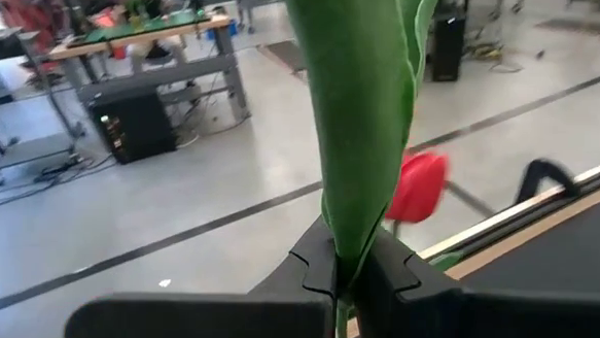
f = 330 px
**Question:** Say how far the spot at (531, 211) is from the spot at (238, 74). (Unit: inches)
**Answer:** 118.8 inches.

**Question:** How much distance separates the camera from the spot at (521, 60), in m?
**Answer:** 3.436 meters.

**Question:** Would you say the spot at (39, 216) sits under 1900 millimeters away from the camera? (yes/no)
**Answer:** No.

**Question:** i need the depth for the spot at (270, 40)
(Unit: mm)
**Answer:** 5331 millimeters.

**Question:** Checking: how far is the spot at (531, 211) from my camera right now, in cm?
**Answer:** 52.7 centimeters.

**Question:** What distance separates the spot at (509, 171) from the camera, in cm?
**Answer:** 204.2 centimeters.

